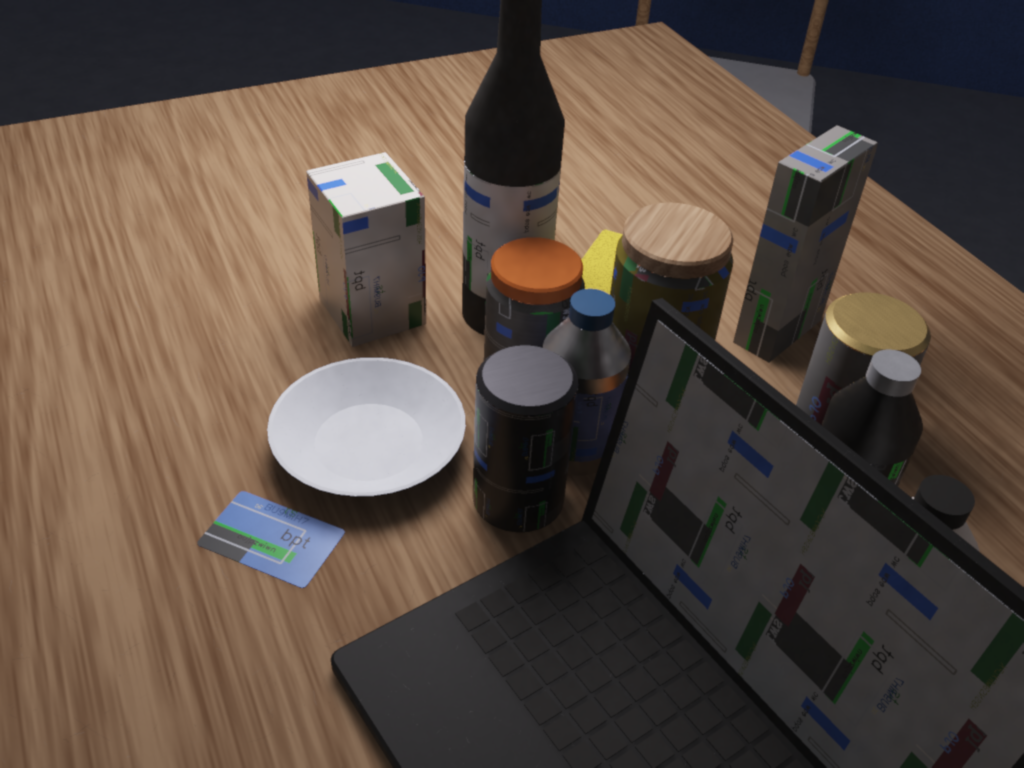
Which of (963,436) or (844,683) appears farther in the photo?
(963,436)

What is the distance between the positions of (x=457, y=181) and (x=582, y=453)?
42.0cm

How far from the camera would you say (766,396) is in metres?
0.545

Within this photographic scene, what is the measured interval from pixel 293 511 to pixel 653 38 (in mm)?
891

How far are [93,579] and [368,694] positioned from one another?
20.8cm

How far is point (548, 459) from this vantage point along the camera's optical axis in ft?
2.171

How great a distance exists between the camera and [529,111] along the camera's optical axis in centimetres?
73.3

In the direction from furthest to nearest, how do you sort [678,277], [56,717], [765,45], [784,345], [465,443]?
[765,45] → [784,345] → [465,443] → [678,277] → [56,717]

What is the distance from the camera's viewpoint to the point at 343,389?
0.793m

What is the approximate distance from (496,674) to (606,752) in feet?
0.263

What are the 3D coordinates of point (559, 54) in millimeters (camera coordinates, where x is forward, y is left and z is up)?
(1284, -60, 417)

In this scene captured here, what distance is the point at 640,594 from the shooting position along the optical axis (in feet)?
2.167

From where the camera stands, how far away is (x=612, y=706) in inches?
23.63

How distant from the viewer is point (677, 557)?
63.3cm

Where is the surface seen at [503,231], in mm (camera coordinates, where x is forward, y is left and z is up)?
(791, 7, 119)

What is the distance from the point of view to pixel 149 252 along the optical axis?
36.76 inches

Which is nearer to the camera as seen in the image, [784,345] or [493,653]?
[493,653]

